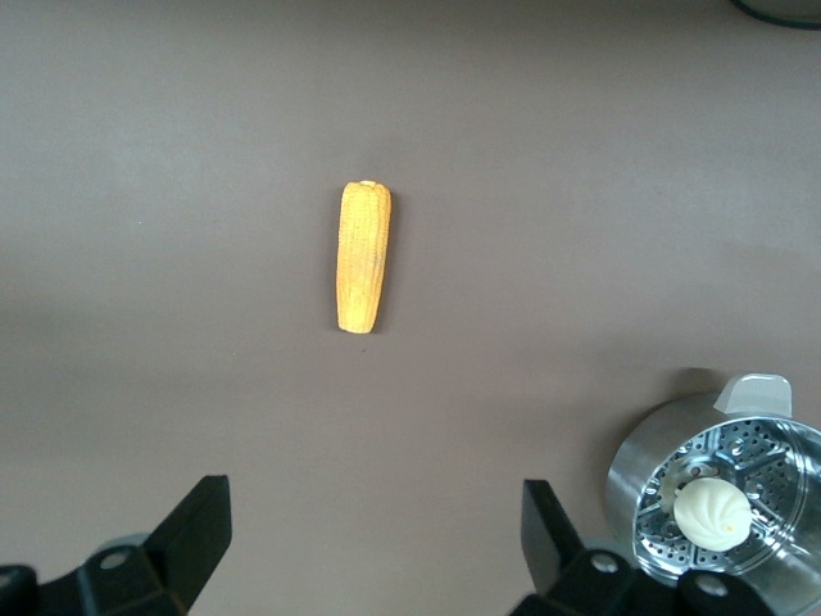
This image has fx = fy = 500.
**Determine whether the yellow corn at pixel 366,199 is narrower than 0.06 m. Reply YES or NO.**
YES

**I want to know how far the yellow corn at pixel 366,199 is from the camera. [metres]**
about 0.486 m

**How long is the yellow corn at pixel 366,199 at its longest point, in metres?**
about 0.152 m

